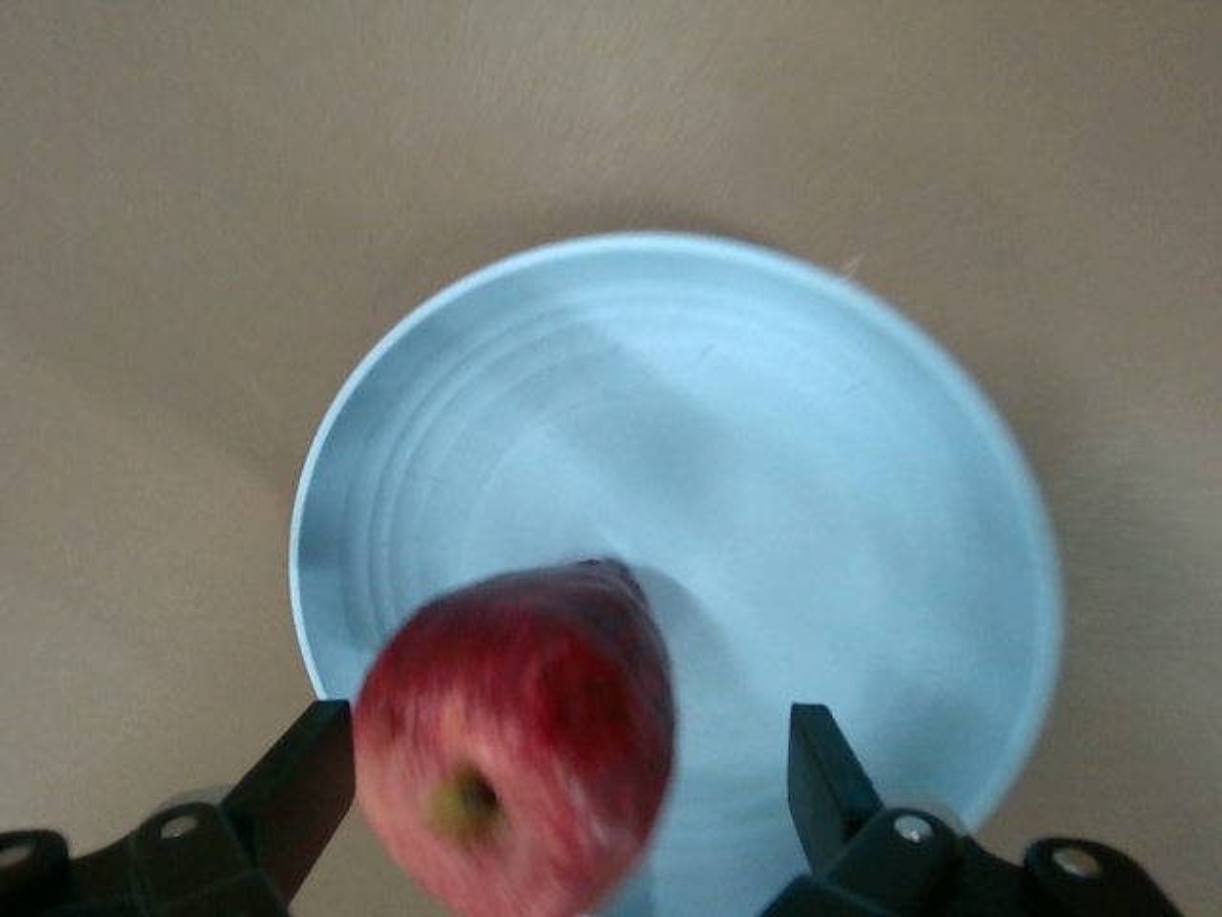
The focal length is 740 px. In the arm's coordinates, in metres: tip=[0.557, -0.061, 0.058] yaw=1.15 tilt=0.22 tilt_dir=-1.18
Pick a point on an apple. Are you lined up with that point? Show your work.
Apple: pixel (520, 763)
Where the gripper would land: (570, 746)
Error right in the image ≈ -0.006 m
Error up in the image ≈ 0.008 m, ignoring height (the point only appears below the landing spot because of the viewpoint)
Image right, in the arm's axes = (cos(yaw), sin(yaw)) = (cos(1.15), sin(1.15)) = (0.408, 0.913)
Image up, in the arm's axes = (-sin(yaw), cos(yaw)) = (-0.913, 0.408)
Move = error right × image right + error up × image up = -0.006 × (0.408, 0.913) + 0.008 × (-0.913, 0.408) = (-0.010, -0.002) m
Goal = tip + move = (0.557, -0.061) + (-0.010, -0.002) = (0.547, -0.063) m
Length of the move = √((-0.010)² + (-0.002)²) = 0.010 m
Lined up (within 0.02 m)? 0.010 < 0.02, so yes
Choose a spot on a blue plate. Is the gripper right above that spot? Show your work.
Blue plate: pixel (764, 478)
Where the gripper would land: (570, 746)
Error right in the image ≈ 0.044 m
Error up in the image ≈ 0.047 m
Image right, in the arm's axes = (cos(yaw), sin(yaw)) = (cos(1.15), sin(1.15)) = (0.408, 0.913)
Image up, in the arm's axes = (-sin(yaw), cos(yaw)) = (-0.913, 0.408)
Move = error right × image right + error up × image up = 0.044 × (0.408, 0.913) + 0.047 × (-0.913, 0.408) = (-0.025, 0.059) m
Goal = tip + move = (0.557, -0.061) + (-0.025, 0.059) = (0.532, -0.002) m
Length of the move = √((-0.025)² + 0.059²) = 0.064 m
Lined up (within 0.02 m)? 0.064 ≥ 0.02, so no
